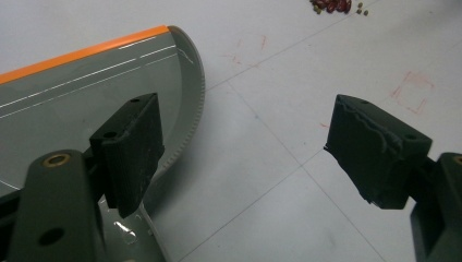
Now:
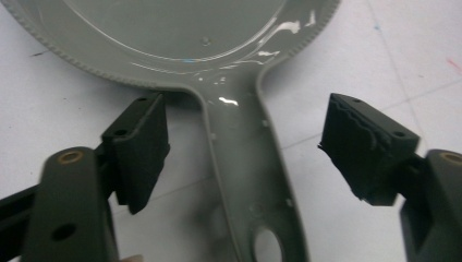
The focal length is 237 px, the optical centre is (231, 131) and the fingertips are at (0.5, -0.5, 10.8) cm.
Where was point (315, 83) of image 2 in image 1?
[216, 175]
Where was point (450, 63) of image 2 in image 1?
[324, 126]
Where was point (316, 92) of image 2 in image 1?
[219, 182]
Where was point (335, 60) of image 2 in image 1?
[228, 151]
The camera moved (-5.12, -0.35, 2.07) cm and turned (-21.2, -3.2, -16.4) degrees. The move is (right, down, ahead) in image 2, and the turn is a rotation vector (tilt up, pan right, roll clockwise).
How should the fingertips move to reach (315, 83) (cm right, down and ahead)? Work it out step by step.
Same point in image 1: (216, 175)
Lens distortion: small
Corrected for the turn = (216, 175) rotated by (21.2, 3.2, 16.4) degrees = (230, 83)
Shift in x = 230 - 315 = -85 px
Pixels from centre = 230 - 231 = -1 px
Depth = (focal length * move right - pixels from centre * move ahead) / shift = (237 * (-5.12) - (-1) * 2.07) / (-85) = (-1213.44 - (-2.07)) / (-85) = -1211.37 / (-85) = 14.3 cm
Right of the camera = (x - centre x) * depth / focal length = (315 - 231) * 14.3 / 237 = 5.1 cm
Down from the camera = (y - centre y) * depth / focal length = (83 - 131) * 14.3 / 237 = -2.9 cm
From the fingertips = (right, down, depth) - fingertips = (5.1, -2.9, 14.3) - (0.5, -0.5, 10.8) = (4.6, -2.4, 3.5) cm
Between the fingers? no
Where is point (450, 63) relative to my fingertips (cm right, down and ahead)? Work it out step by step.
Same point in image 1: (324, 126)
Lens distortion: small
Corrected for the turn = (324, 126) rotated by (21.2, 3.2, 16.4) degrees = (356, 65)
Shift in x = 356 - 450 = -94 px
Pixels from centre = 356 - 231 = 125 px
Depth = (focal length * move right - pixels from centre * move ahead) / shift = (237 * (-5.12) - 125 * 2.07) / (-94) = (-1213.44 - 258.75) / (-94) = -1472.19 / (-94) = 15.7 cm
Right of the camera ~ 14.7 cm
Down from the camera ~ -4.5 cm
From the fingertips = (right, down, depth) - fingertips = (14.7, -4.5, 15.7) - (0.5, -0.5, 10.8) = (14.2, -4.0, 4.9) cm
Between the fingers? no
